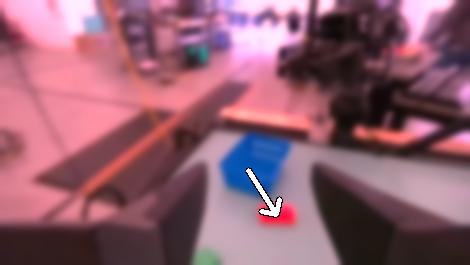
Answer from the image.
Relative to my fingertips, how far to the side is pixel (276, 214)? Looks like 5.8 cm right.
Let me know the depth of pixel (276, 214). I'd estimate 41.7 cm.
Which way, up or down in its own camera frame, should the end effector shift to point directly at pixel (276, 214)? Down, in the camera frame.
